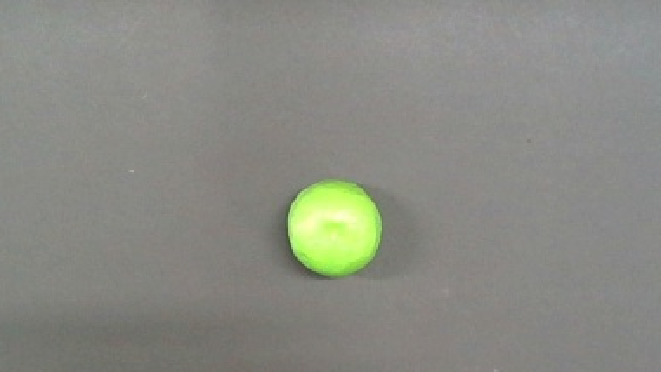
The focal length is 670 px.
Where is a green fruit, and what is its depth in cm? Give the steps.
Location: (333, 214)
Edges: (334, 179), (334, 277)
Apparent span = 277 − 179 = 98 px
Physical span ≈ 7.7 cm
Depth = focal length × physical span / apparent span = 670 × 7.7 / 98 = 52.6 cm
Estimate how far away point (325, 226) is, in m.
0.52
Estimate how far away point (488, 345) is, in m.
0.60
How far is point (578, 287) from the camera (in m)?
0.59
